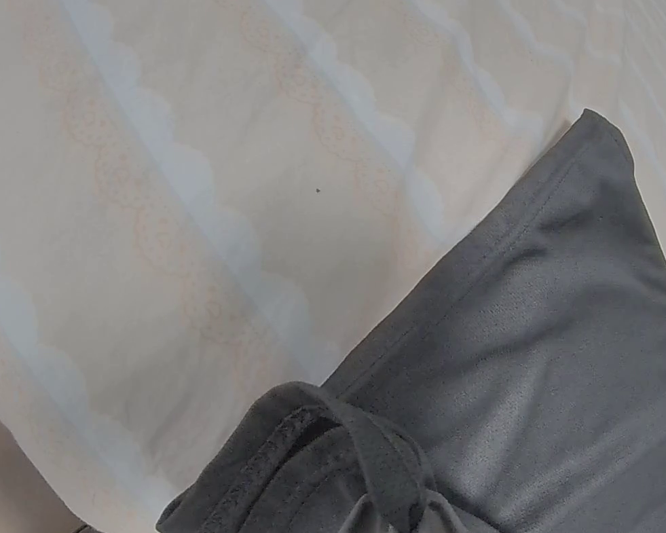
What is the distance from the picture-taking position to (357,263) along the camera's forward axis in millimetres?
135

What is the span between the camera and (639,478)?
150 millimetres

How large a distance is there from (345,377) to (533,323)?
0.292ft

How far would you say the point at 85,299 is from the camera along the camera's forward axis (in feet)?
0.360

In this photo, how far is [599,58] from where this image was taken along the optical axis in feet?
0.679

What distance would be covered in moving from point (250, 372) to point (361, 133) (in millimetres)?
103

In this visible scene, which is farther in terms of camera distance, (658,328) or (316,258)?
(658,328)

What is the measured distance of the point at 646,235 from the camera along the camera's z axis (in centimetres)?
17.1

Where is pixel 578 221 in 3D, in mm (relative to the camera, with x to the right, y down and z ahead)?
(123, -27, 153)

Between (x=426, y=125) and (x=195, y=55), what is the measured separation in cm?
10.2

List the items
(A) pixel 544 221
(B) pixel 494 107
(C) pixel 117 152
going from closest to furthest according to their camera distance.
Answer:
(C) pixel 117 152
(A) pixel 544 221
(B) pixel 494 107

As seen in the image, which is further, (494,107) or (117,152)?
(494,107)

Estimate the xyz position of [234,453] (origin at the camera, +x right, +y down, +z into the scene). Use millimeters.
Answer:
(-32, 56, 99)

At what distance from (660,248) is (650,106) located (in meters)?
0.153

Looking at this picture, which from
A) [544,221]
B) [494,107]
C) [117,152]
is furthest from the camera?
[494,107]

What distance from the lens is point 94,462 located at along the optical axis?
10.3cm

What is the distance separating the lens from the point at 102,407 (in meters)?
0.106

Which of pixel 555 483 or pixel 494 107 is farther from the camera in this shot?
pixel 494 107

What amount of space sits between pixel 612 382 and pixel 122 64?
281 millimetres

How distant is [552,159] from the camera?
152 mm

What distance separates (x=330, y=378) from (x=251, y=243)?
0.055 m

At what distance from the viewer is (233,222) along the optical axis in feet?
0.414

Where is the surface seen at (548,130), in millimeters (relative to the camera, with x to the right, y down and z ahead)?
(119, -82, 174)
